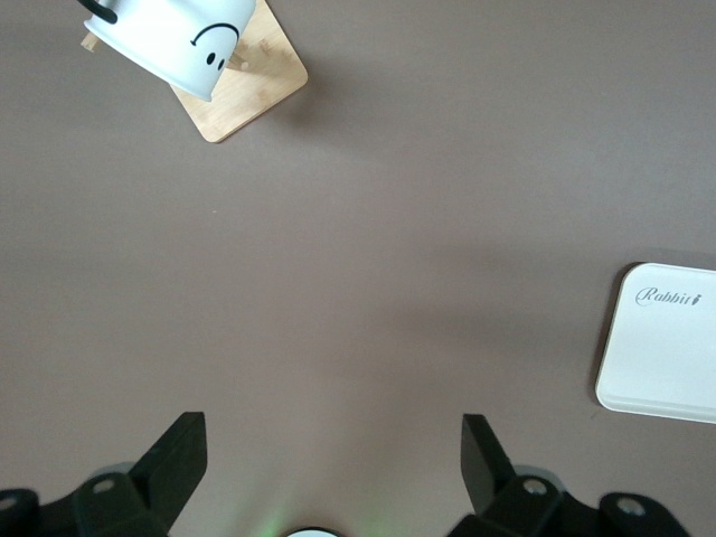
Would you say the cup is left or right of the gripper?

left

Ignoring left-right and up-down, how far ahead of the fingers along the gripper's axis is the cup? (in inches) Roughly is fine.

6

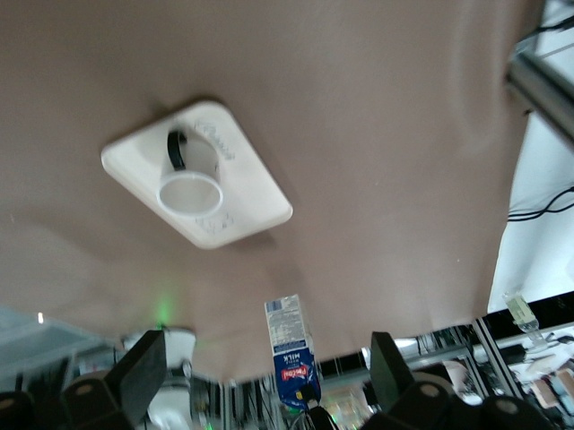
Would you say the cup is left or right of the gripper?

left

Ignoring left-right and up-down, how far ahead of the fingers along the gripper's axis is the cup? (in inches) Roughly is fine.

15

